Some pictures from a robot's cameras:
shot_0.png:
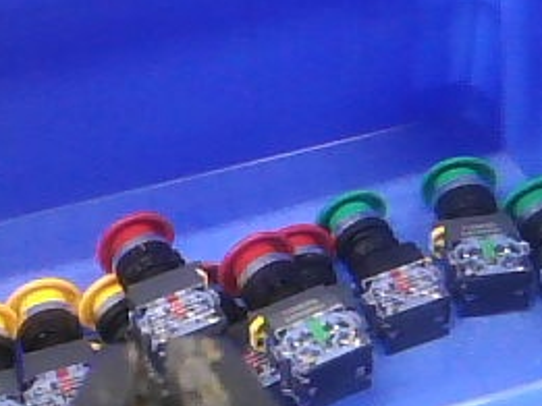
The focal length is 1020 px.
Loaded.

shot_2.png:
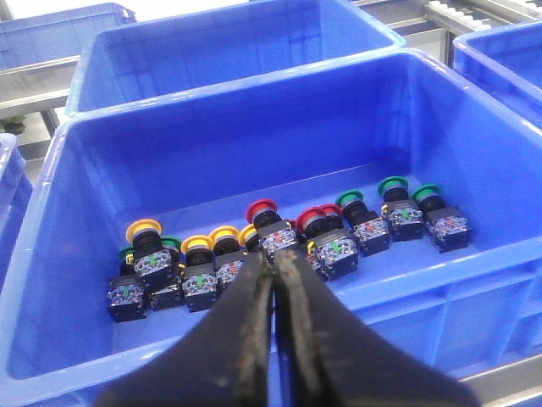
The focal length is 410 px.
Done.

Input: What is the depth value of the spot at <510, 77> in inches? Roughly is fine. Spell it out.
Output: Seventeen inches
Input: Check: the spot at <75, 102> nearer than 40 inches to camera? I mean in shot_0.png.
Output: Yes
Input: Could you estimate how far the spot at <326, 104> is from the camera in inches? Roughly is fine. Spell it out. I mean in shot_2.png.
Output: Twenty inches
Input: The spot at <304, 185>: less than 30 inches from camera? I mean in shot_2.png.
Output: Yes
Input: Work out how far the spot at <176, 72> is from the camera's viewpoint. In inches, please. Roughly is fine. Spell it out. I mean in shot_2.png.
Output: Thirty inches
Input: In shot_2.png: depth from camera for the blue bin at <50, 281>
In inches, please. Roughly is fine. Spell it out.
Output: Thirteen inches
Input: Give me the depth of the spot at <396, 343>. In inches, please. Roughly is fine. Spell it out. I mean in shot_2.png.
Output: Twelve inches
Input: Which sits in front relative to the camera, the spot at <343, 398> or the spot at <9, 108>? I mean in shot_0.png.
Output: The spot at <343, 398>
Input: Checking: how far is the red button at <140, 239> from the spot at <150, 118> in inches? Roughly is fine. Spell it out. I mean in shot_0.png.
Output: Four inches
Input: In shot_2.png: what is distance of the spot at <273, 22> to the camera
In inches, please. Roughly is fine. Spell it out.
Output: Thirty inches
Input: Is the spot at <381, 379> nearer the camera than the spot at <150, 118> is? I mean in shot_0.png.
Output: Yes
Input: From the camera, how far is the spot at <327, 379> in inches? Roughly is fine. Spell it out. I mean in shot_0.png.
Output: Seventeen inches
